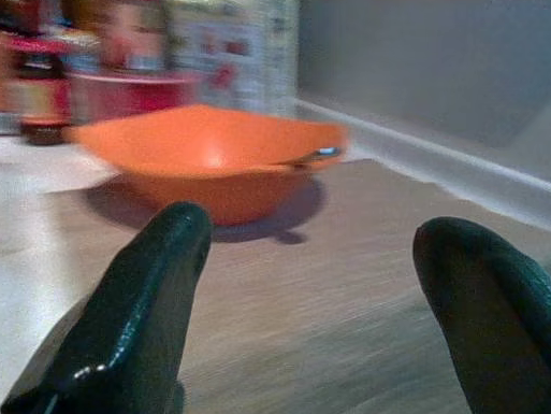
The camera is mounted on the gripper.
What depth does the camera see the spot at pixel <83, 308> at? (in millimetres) 66mm.
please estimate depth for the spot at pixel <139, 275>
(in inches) 2.8in.
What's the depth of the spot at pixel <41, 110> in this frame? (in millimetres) 458mm.
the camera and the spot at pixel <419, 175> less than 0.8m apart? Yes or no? Yes.
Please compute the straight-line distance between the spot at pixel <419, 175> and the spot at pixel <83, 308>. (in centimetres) 41.7cm.
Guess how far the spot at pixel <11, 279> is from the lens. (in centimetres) 23.6cm.
